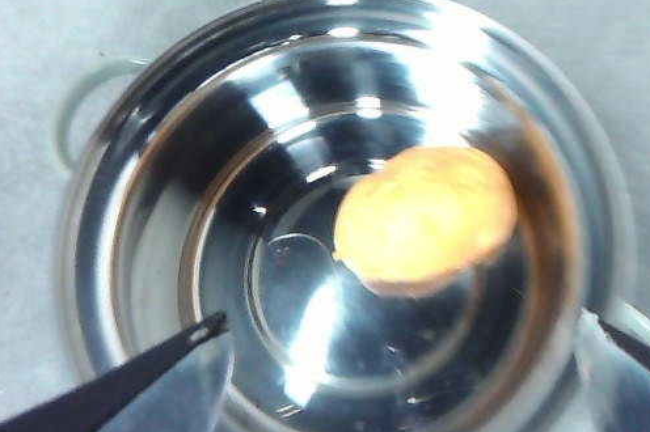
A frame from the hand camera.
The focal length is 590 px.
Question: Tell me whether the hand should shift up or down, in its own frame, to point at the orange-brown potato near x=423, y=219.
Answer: down

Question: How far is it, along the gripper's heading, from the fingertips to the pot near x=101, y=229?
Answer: 12.1 cm

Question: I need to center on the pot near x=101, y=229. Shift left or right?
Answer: left

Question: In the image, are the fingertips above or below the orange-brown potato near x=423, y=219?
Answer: below

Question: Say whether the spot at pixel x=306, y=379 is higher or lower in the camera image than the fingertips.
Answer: lower

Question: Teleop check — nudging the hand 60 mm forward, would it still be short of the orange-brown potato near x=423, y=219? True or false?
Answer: true

